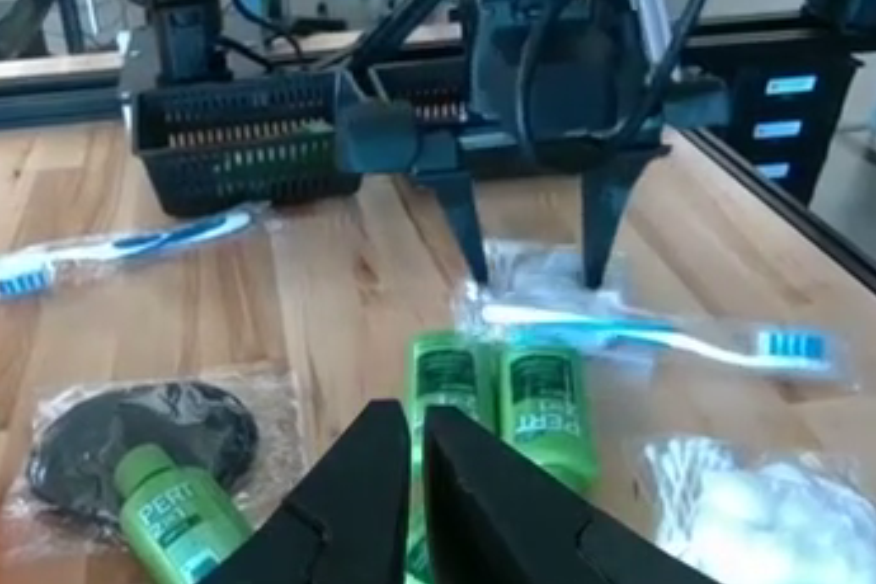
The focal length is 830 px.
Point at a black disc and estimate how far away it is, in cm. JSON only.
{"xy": [189, 417], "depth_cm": 36.1}
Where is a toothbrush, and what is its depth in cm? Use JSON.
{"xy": [19, 275], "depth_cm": 46.9}
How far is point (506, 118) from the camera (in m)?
0.35
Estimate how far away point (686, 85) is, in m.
0.38
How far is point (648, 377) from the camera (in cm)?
39.1
